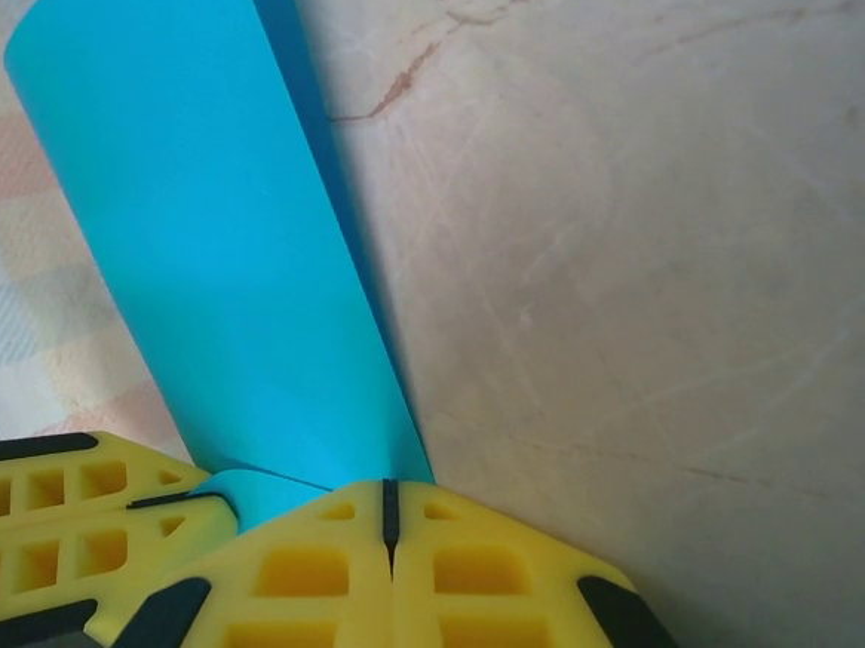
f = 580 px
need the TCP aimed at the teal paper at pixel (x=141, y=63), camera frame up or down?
up
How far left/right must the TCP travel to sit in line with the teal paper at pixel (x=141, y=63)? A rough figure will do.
left 4 cm
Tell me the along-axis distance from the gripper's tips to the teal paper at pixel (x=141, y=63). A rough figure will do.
4 cm
